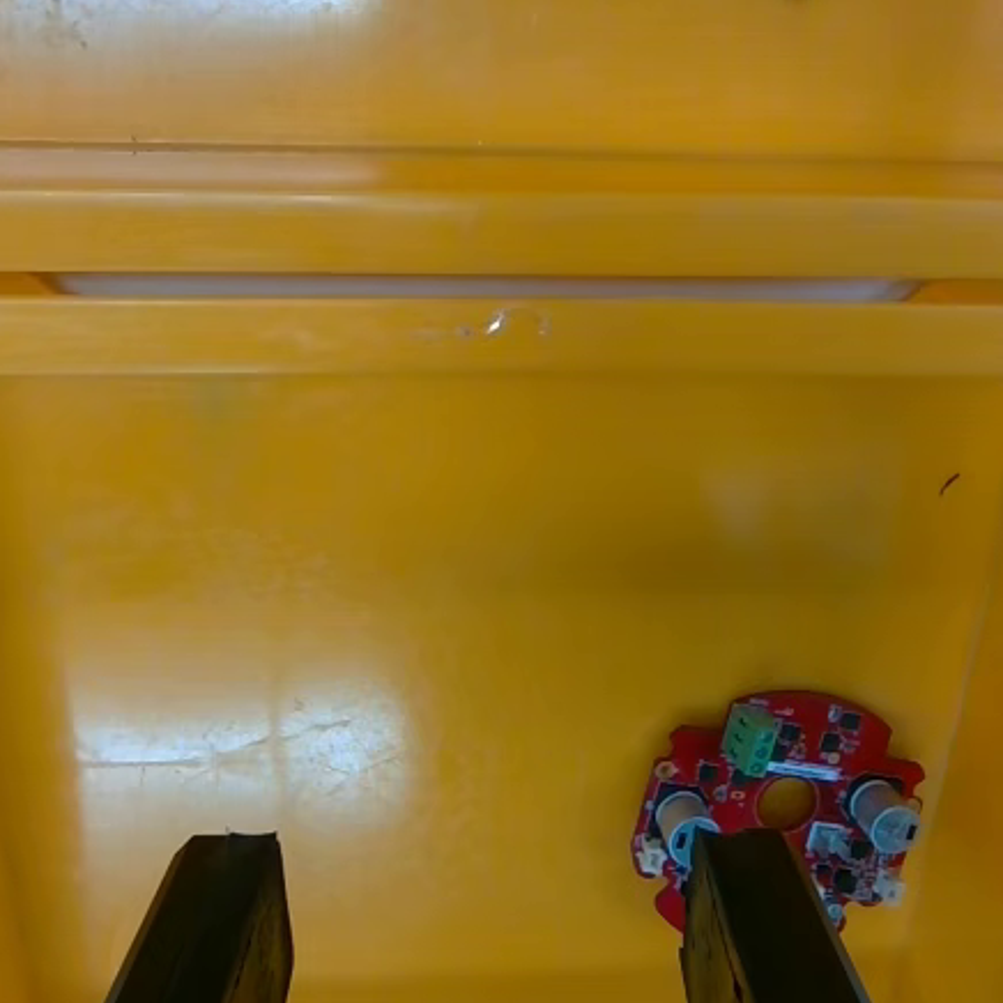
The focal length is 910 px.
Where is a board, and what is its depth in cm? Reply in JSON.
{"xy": [778, 799], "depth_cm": 28.3}
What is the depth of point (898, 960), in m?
0.32
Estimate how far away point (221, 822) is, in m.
0.28
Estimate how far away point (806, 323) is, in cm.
17.1
